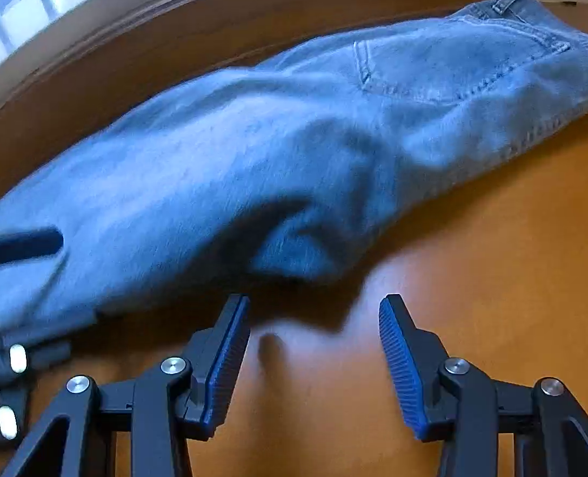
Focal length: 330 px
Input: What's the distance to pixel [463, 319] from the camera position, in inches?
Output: Roughly 4.6 inches.
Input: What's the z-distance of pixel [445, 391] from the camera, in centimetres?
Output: 7.0 centimetres.
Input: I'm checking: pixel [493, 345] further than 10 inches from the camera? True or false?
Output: false
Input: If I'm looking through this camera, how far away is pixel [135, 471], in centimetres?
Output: The depth is 4.6 centimetres.
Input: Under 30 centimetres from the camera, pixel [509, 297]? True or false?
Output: true
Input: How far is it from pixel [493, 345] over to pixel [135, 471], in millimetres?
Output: The distance is about 123 millimetres.
